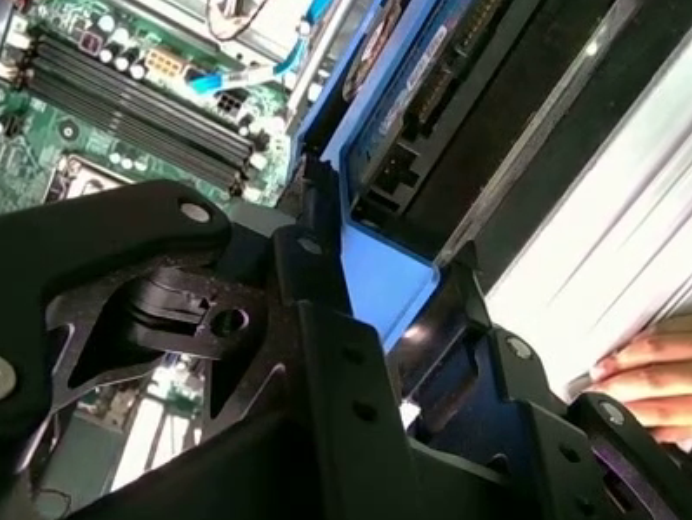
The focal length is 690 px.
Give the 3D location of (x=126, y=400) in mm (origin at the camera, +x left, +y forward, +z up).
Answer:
(154, 479, -99)

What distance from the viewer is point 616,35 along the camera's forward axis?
0.758 ft

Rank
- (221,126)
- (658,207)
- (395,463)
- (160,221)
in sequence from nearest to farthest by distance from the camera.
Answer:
(395,463), (160,221), (221,126), (658,207)

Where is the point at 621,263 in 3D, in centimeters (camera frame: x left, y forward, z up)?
(-18.9, 47.2, -0.3)

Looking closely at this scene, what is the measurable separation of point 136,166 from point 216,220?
0.333m

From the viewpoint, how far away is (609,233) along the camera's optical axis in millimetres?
461

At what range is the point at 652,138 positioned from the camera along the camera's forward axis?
1.410 ft

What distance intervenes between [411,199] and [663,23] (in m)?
0.140

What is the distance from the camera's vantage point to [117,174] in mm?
416

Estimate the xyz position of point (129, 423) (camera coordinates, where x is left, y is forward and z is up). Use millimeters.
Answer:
(150, 472, -113)

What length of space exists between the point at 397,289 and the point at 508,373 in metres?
0.030

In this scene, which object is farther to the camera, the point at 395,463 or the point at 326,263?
the point at 326,263

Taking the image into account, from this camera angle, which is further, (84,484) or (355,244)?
(84,484)

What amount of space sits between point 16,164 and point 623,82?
0.347 m

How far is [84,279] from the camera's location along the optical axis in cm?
8.4

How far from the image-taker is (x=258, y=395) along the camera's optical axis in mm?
98

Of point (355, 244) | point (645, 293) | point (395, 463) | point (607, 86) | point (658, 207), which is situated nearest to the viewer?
point (395, 463)

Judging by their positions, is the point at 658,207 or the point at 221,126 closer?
the point at 221,126

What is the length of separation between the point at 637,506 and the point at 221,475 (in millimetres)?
68

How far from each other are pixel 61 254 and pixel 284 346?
3.1 centimetres

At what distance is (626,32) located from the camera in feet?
0.755

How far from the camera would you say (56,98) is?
1.285ft

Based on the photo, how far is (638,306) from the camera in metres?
0.489
